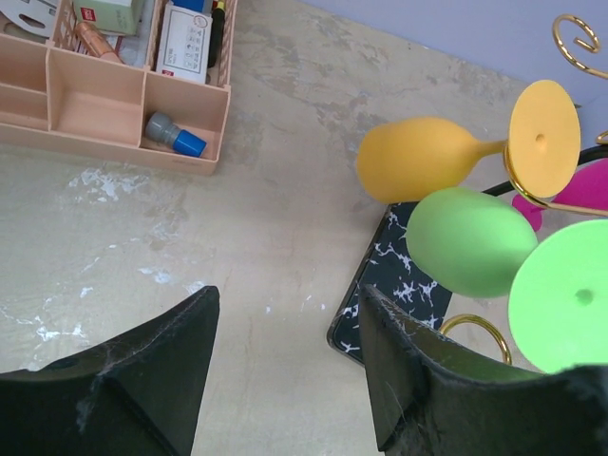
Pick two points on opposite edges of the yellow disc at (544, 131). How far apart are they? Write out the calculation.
Actual size ≈ 7.8 cm
Edges: (538, 197), (550, 80)
Size in the image = √((550 - 538)² + (197 - 80)²) = 118 px
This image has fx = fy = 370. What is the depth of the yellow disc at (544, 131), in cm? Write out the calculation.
Distance = focal length × actual size / size in the image = 370 × 7.8 / 118 = 24.5 cm
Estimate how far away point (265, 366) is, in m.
0.418
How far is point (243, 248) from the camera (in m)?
0.442
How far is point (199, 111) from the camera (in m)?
0.420
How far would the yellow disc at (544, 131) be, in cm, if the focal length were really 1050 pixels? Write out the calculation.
Distance = focal length × actual size / size in the image = 1050 × 7.8 / 118 = 69.4 cm
